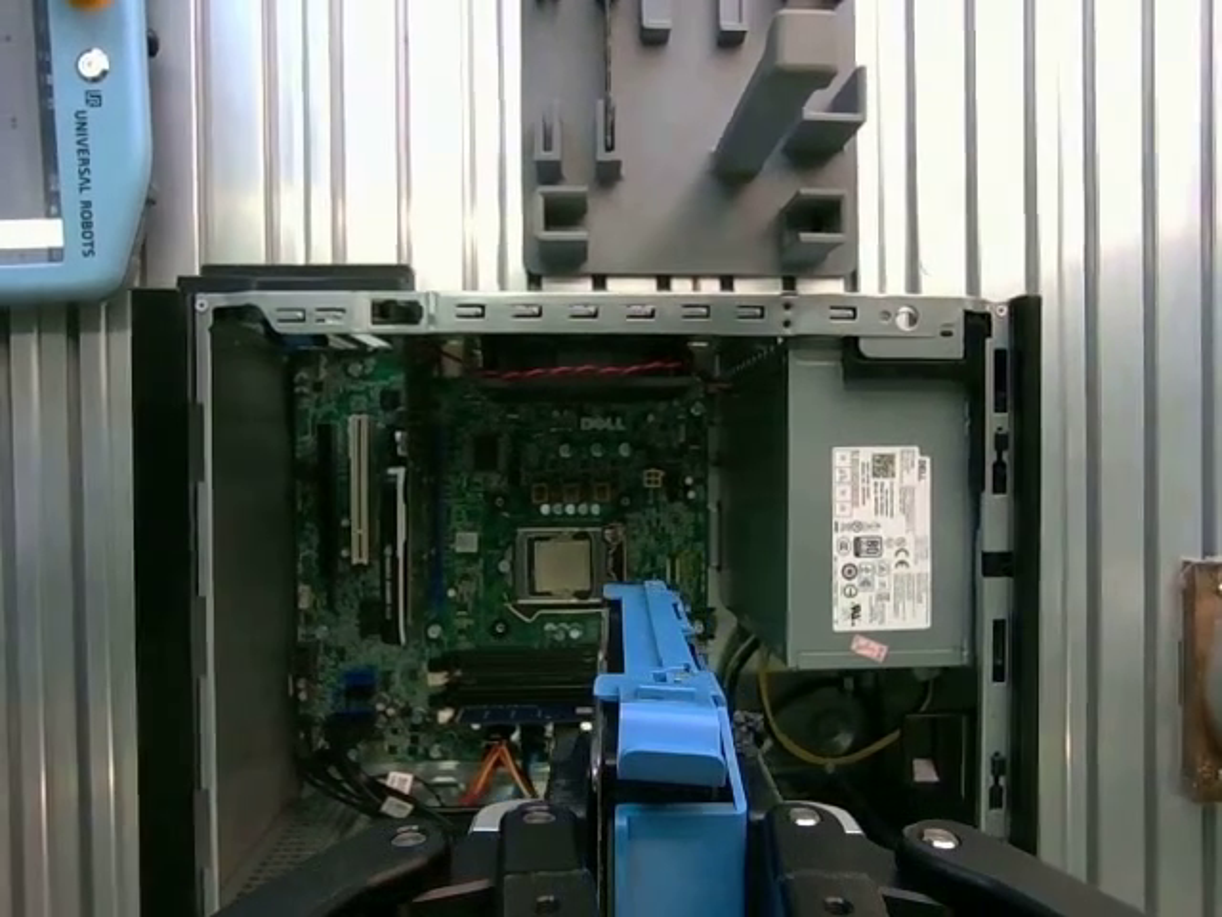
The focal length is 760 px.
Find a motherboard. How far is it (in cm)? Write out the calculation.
Pixel: (472, 505)
Endpoints: (298, 557), (706, 553)
Size in the image = sqrt((706 - 298)^2 + (557 - 553)^2) = 408 px
True size ≈ 24.1 cm
Depth = focal length * true size / size in the image = 760 * 24.1 / 408 = 44.9 cm
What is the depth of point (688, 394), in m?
0.456
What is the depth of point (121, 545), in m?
0.452
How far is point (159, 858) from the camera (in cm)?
28.8
